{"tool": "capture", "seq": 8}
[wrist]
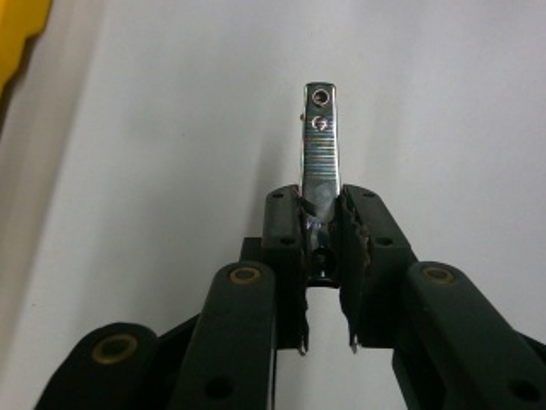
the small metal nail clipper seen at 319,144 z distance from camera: 0.09 metres.
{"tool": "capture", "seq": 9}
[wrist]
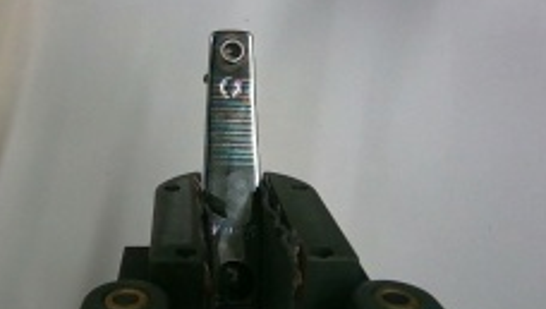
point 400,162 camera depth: 0.26 metres.
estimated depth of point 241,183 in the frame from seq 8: 0.16 metres.
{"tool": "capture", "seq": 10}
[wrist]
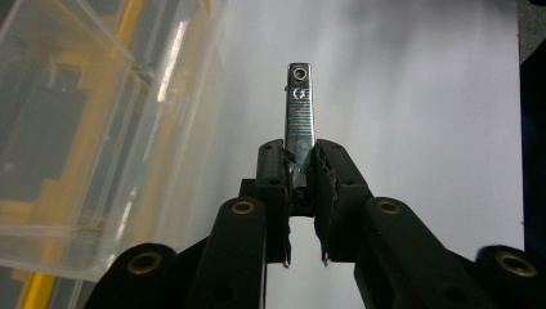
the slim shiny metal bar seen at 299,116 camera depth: 0.12 metres.
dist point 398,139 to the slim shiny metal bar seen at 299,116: 0.20 metres.
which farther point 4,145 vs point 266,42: Point 266,42.
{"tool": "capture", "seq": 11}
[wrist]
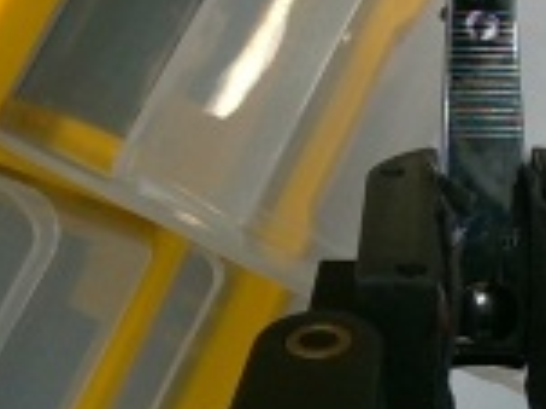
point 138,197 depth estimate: 0.13 metres.
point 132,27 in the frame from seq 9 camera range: 0.27 metres.
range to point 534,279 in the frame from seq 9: 0.25 metres.
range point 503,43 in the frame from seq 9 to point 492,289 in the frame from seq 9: 0.12 metres.
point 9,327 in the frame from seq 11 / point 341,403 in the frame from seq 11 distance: 0.08 metres.
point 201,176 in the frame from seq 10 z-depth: 0.29 metres.
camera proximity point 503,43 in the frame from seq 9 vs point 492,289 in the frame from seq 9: Point 492,289 in the frame from seq 9.
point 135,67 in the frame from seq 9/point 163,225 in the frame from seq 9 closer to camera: Point 163,225 in the frame from seq 9.
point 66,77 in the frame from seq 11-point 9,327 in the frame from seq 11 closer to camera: Point 9,327 in the frame from seq 11.
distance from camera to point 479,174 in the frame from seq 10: 0.27 metres.
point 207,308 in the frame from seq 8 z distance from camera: 0.06 metres.
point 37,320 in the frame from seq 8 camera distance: 0.17 metres.
